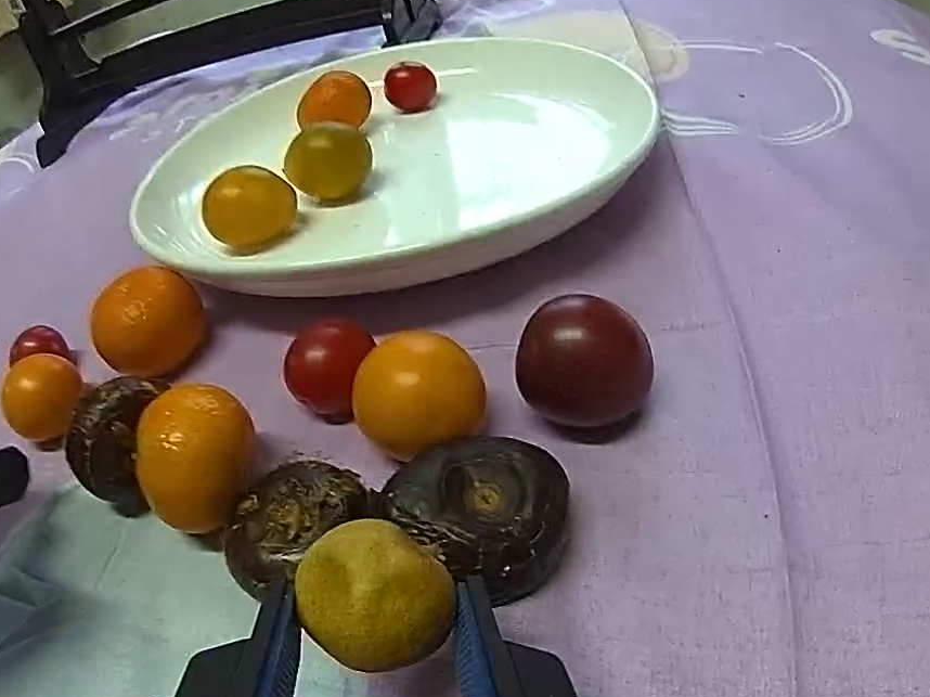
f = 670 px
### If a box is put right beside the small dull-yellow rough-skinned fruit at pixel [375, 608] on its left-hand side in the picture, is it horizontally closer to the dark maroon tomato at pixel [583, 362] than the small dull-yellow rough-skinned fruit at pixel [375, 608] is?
no

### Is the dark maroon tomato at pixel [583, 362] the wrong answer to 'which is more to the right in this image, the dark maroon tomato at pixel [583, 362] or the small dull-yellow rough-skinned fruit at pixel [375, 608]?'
no

